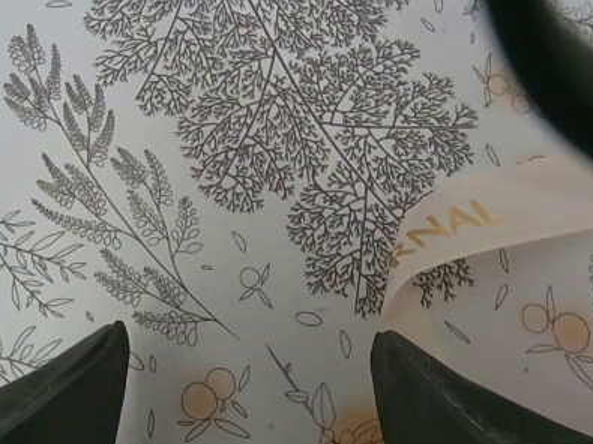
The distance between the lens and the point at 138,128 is 17cm.
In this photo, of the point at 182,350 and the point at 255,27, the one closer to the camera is the point at 182,350.
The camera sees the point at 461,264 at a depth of 17cm.
